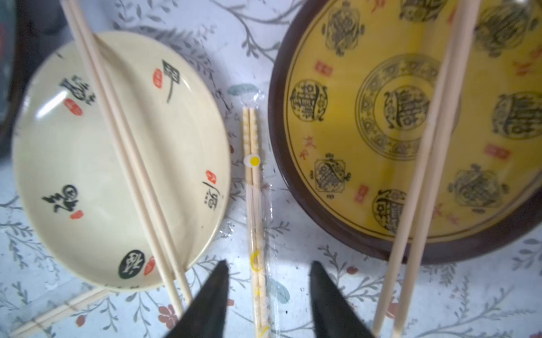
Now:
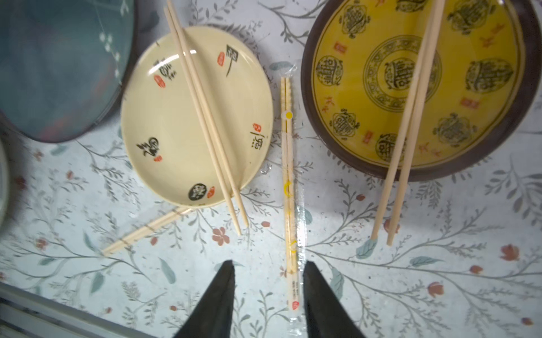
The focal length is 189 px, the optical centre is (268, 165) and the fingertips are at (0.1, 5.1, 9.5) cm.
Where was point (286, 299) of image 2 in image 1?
out of view
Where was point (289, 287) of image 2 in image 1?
out of view
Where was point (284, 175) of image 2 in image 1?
[250, 241]
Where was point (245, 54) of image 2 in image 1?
[186, 73]
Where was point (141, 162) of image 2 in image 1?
[48, 223]
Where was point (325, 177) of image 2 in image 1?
[305, 243]
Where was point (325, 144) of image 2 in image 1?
[305, 203]
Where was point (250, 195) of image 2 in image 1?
[206, 264]
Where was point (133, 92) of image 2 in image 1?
[30, 124]
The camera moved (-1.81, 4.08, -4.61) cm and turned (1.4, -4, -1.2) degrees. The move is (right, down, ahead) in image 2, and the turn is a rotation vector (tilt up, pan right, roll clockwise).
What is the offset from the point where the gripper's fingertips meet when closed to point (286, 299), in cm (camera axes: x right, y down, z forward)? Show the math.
Same point in image 1: out of view, so can't triangulate
Depth ≈ 17.8 cm
Right of the camera ≈ 1.7 cm
Down from the camera ≈ 11.8 cm
Offset = (right, down, depth) − fingertips = (1.7, 11.8, 17.8) − (0.1, 5.1, 9.5) = (1.6, 6.7, 8.3) cm
Between the fingers? no
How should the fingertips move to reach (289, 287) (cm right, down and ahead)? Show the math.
Same point in image 1: out of view, so can't triangulate
Depth ≈ 17.7 cm
Right of the camera ≈ 2.0 cm
Down from the camera ≈ 10.7 cm
Offset = (right, down, depth) − fingertips = (2.0, 10.7, 17.7) − (0.1, 5.1, 9.5) = (1.9, 5.6, 8.2) cm
Between the fingers? no
